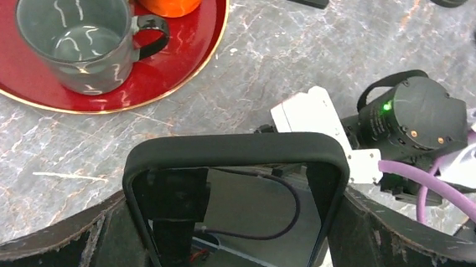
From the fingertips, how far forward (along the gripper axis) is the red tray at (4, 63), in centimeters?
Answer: Something like 19.3 cm.
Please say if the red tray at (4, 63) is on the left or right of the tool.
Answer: Left, no doubt.
